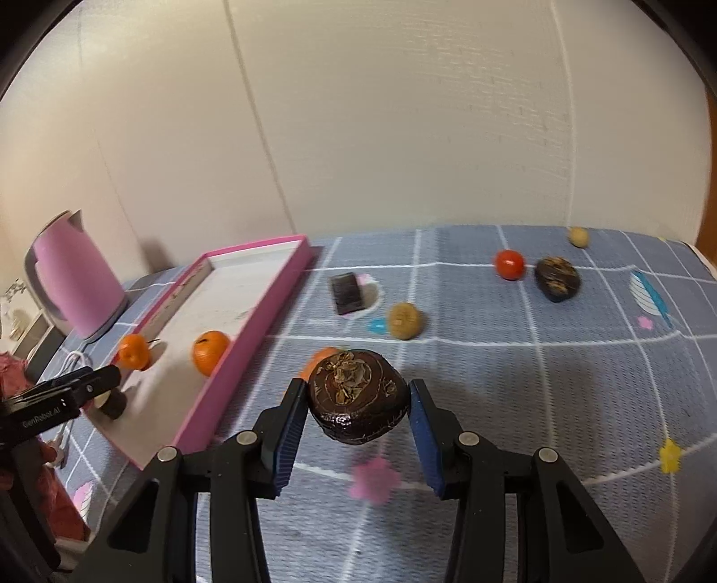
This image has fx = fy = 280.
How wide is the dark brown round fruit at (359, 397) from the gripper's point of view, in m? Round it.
~0.04m
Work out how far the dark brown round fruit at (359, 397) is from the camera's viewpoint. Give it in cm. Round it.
~10cm
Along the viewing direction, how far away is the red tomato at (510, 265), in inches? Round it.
~8in
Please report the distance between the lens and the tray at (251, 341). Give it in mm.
~220mm
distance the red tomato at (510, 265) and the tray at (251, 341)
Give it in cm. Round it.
~23cm
